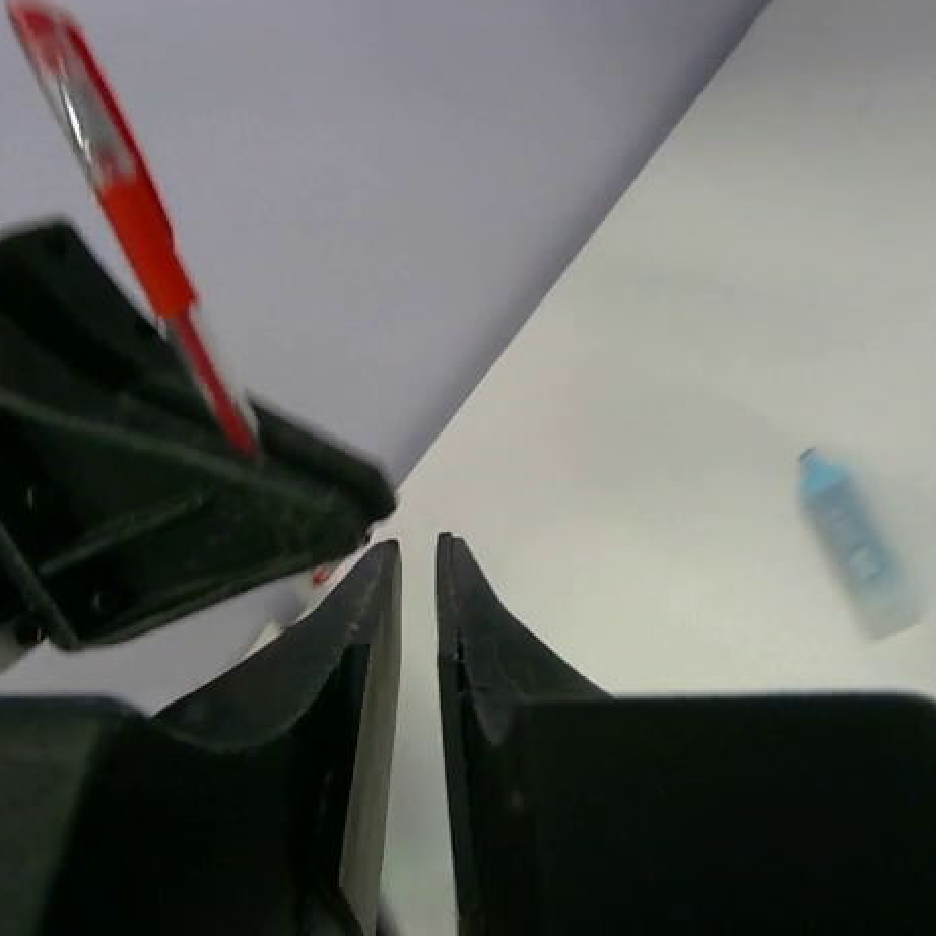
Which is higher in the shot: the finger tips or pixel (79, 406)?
pixel (79, 406)
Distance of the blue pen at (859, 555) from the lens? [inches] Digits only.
13.2
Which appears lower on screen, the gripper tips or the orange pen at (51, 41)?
the gripper tips
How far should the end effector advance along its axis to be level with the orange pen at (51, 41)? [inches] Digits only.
3.2
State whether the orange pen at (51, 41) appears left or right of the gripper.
left
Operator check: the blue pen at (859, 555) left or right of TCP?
right
